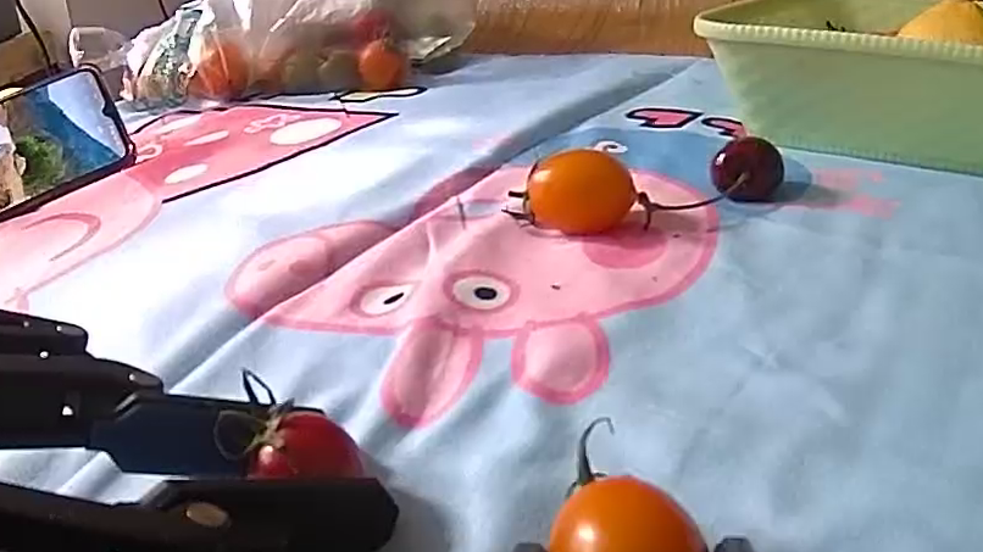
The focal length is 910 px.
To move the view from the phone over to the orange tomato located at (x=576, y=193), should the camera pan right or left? right
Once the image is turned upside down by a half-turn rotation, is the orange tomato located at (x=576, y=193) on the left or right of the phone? left
